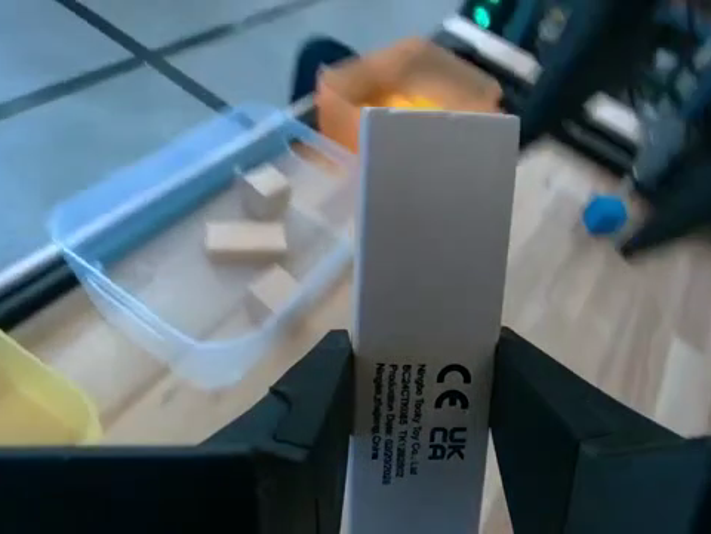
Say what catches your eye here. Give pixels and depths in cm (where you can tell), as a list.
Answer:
- tan bar (434, 282): 9.0 cm
- clear bin (179, 289)

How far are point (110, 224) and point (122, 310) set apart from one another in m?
0.07

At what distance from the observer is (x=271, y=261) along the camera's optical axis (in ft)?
1.27

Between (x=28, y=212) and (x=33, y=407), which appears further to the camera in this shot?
(x=28, y=212)

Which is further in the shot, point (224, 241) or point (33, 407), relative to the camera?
point (224, 241)

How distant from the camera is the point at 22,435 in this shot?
0.28 m

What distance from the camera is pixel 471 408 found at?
94mm

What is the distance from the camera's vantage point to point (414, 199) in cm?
8.8

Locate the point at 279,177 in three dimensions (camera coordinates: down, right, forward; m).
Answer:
(-0.075, -0.064, 0.409)

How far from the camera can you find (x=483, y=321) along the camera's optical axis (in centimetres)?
9.2

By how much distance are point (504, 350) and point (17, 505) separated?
0.08m

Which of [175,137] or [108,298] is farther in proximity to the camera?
[175,137]

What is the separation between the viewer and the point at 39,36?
1850mm

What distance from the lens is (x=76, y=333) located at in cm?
32.5

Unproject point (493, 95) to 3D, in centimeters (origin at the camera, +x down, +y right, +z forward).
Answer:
(-18.6, 15.1, 51.6)

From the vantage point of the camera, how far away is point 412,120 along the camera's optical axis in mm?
87

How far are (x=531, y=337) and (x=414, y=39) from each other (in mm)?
365

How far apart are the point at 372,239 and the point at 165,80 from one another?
2.03 metres
